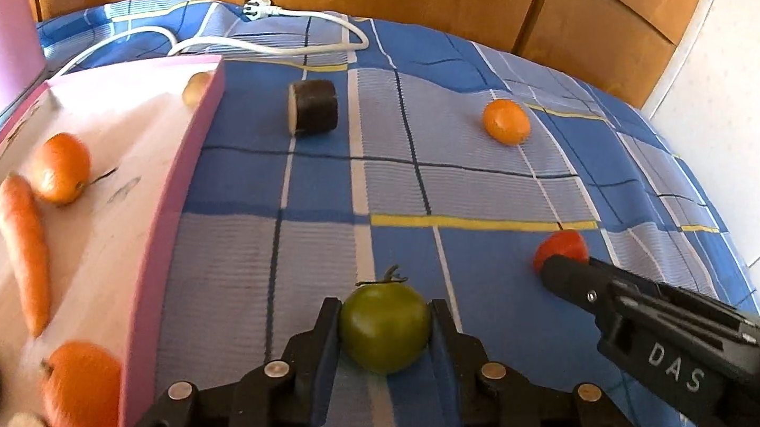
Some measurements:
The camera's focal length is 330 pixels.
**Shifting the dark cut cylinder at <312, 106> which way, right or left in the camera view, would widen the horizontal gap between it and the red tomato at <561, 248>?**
left

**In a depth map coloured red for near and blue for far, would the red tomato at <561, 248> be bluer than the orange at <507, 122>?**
no

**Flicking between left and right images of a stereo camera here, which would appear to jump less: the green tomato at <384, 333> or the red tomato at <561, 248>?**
the red tomato

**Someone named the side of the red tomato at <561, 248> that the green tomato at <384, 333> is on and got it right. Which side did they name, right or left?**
left

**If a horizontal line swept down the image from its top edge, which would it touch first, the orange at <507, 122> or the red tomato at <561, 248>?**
the orange

